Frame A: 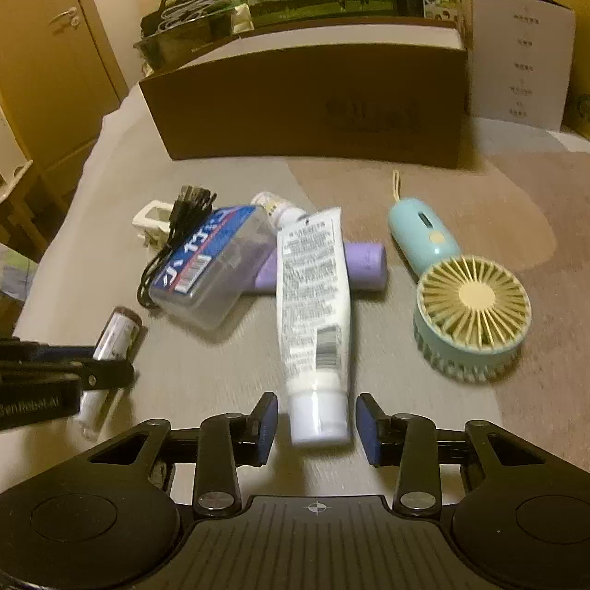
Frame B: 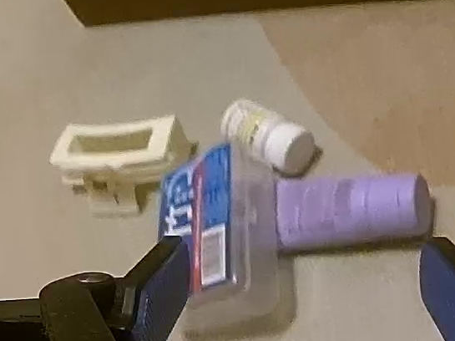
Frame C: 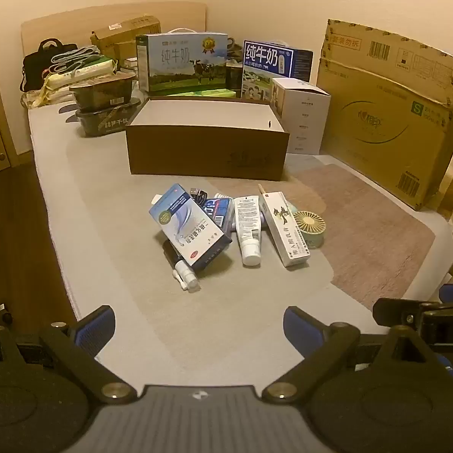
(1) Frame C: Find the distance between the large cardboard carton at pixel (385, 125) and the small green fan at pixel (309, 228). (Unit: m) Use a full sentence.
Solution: Measured point to point, the large cardboard carton at pixel (385, 125) and the small green fan at pixel (309, 228) are 0.387 metres apart.
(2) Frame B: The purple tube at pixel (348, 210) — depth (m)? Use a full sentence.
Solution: The purple tube at pixel (348, 210) has a depth from the camera of 0.278 metres.
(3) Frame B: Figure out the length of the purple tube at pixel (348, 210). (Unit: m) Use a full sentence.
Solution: The longest measurement of the purple tube at pixel (348, 210) is around 0.075 metres.
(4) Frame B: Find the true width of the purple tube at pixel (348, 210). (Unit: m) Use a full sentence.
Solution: A grasp on the purple tube at pixel (348, 210) requires a jaw opening of about 0.033 metres.
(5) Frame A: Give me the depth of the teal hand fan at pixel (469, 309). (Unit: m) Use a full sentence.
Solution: The distance from the camera to the teal hand fan at pixel (469, 309) comes out to 0.159 metres.
